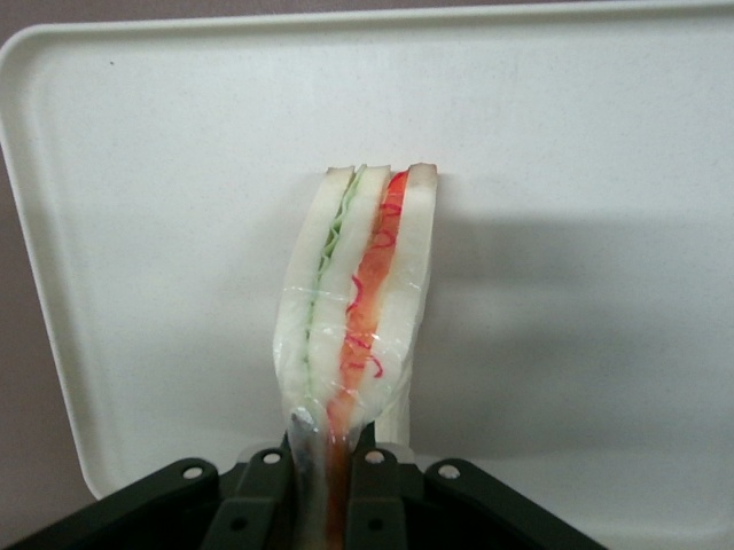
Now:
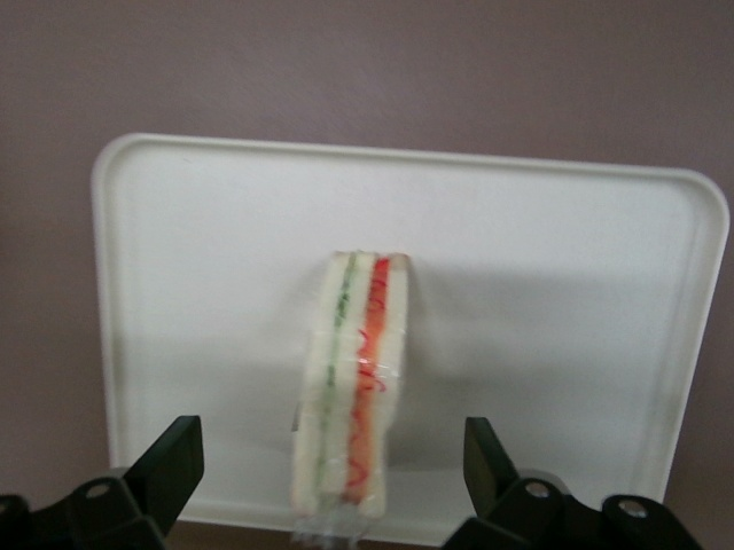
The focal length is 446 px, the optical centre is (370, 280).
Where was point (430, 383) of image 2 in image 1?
[465, 343]
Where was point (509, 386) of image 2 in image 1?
[572, 341]
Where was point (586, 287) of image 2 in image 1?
[682, 195]
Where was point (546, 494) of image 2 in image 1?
on the gripper
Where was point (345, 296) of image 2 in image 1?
[337, 230]
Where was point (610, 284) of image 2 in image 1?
[719, 188]
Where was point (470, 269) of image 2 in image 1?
[513, 183]
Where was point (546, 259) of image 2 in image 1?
[623, 159]
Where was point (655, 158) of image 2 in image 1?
out of view
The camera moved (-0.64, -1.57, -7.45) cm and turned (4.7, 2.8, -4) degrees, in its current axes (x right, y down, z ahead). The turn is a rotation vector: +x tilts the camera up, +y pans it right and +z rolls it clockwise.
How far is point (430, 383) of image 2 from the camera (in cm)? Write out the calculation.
Match in image 1: (465, 343)
Lens distortion: small
Without the rotation = (465, 343) rotated by (-4.7, -2.8, 4) degrees = (438, 386)
Disparity in x = 438 - 430 = 8 px, too small to triangulate
Depth ≈ 29.5 cm
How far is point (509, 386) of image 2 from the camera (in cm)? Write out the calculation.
Match in image 1: (572, 341)
Lens distortion: small
Without the rotation = (572, 341) rotated by (-4.7, -2.8, 4) degrees = (543, 390)
Disparity in x = 543 - 509 = 34 px
Pixels from centre = 543 - 370 = 173 px
Depth = (focal length × move right - pixels from centre × move ahead) / disparity = (446 × (-0.64) - 173 × (-7.45)) / 34 = (-285.44 - (-1288.85)) / 34 = 1003.41 / 34 = 29.5 cm
